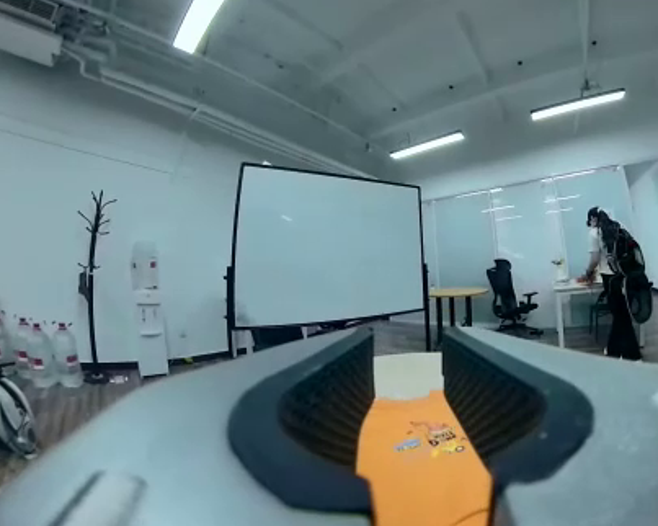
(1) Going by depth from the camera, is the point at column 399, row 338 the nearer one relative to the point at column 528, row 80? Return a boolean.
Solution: false
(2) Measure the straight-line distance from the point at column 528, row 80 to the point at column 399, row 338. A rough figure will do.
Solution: The segment joining the point at column 528, row 80 and the point at column 399, row 338 has a length of 4.2m.
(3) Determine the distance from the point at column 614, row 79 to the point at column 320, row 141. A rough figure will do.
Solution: A straight line from the point at column 614, row 79 to the point at column 320, row 141 would be 4.7m long.
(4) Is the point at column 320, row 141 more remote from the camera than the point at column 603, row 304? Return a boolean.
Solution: true
